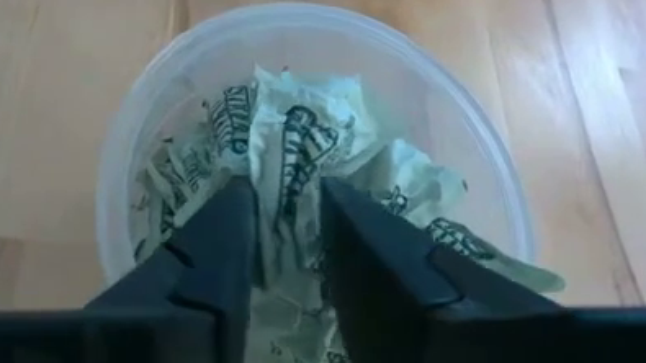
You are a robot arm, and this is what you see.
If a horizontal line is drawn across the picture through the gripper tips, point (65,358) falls below it.
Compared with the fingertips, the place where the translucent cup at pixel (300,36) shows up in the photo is higher.
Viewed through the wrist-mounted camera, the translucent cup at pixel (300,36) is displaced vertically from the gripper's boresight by 2.5 centimeters up.
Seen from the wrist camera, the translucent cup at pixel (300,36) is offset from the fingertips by 0.3 centimeters to the right.
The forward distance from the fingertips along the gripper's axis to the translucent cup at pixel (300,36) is 4.4 centimeters.
